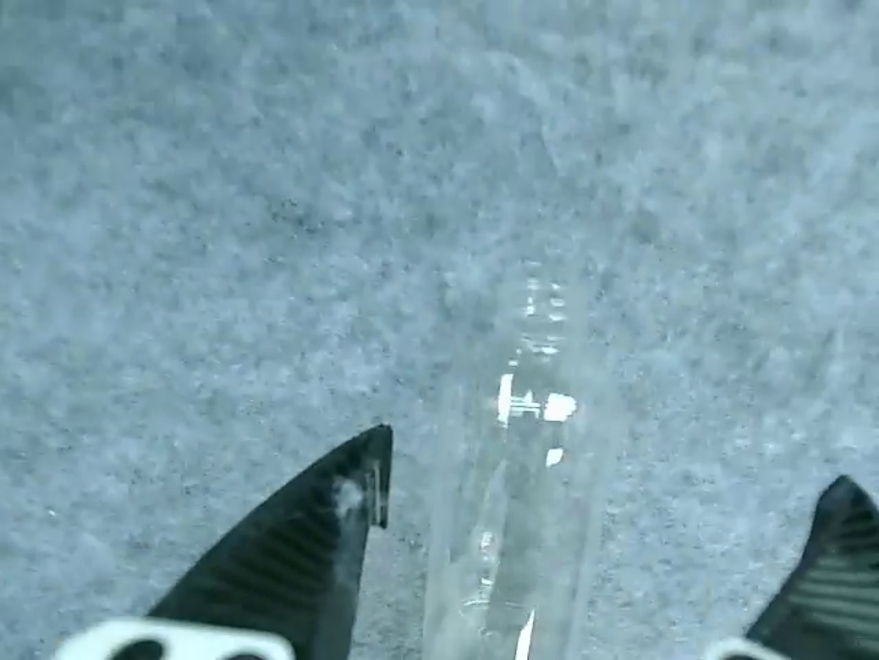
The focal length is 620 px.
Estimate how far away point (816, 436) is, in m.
0.168
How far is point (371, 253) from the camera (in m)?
0.150
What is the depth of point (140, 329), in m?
0.157
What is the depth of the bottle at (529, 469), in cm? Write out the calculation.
True size ~ 4.7 cm
Endpoints: (442, 452), (604, 484)
Size in pixels = sqrt((604 - 442)**2 + (484 - 452)**2) = 165 px
Depth = focal length * true size / size in pixels = 620 * 4.7 / 165 = 17.7 cm
